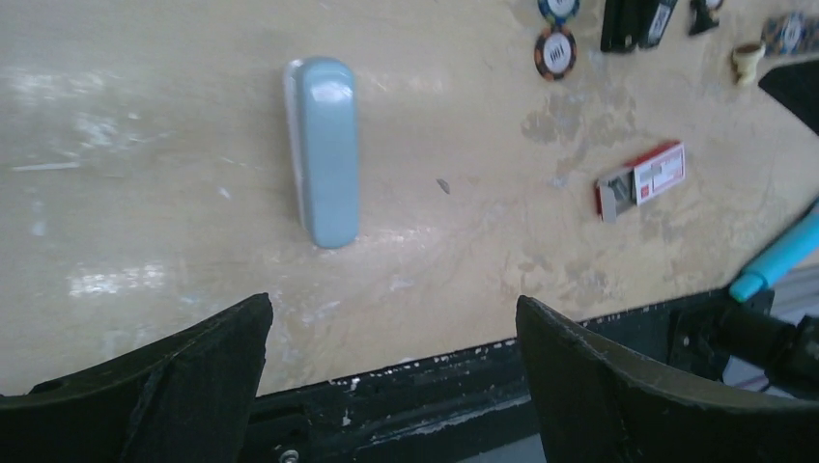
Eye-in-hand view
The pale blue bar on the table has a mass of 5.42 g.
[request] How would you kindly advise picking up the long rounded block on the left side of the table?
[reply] Grip it gently across its narrow sides
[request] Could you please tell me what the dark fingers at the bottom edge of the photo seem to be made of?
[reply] Black plastic or rubber
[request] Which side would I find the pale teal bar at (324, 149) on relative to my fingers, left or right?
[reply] left
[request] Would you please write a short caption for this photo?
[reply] A gripper reaches over a worn, speckled tabletop with a few small items scattered across it.
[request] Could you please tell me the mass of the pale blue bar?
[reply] The pale blue bar has a mass of 5.42 g.
